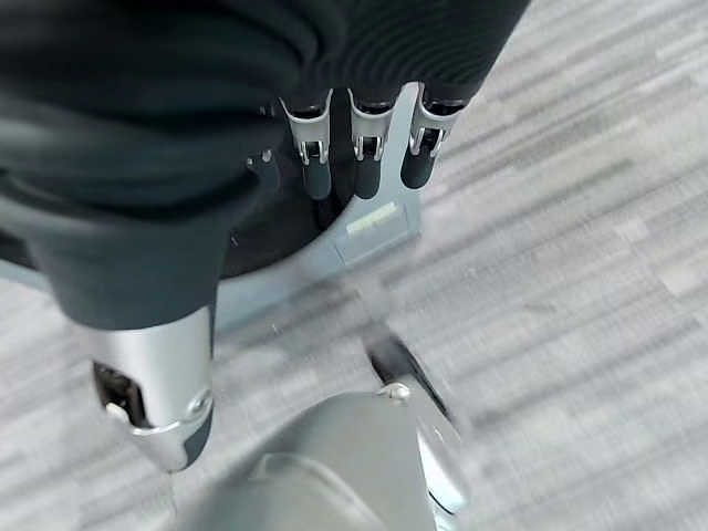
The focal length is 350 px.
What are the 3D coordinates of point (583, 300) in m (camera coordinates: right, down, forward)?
(0.420, 0.030, 0.585)

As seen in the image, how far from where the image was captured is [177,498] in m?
0.64

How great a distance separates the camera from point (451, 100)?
0.10m

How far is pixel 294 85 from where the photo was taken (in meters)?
0.07

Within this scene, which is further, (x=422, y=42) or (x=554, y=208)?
(x=554, y=208)

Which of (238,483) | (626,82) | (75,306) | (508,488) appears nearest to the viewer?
(75,306)

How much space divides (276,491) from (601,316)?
2.097 ft

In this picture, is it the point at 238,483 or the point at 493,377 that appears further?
the point at 493,377

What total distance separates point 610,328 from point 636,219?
200 millimetres

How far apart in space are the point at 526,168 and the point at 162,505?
929 mm

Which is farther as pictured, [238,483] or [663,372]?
[663,372]

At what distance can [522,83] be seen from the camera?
70.9 centimetres

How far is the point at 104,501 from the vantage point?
67.5 centimetres

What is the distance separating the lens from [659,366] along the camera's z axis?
0.55 metres

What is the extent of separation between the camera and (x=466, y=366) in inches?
23.16

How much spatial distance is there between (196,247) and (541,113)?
2.698 ft

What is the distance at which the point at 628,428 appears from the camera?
53.9 cm

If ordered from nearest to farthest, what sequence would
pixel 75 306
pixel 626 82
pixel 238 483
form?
pixel 75 306, pixel 238 483, pixel 626 82

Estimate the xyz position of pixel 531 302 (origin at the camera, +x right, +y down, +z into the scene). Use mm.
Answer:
(338, 34, 597)

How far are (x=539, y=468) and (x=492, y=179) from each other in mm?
502

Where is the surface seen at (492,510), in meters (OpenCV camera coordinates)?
(0.242, 0.349, 0.531)

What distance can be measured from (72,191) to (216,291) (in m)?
0.03

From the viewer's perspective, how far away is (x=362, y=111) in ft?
0.46
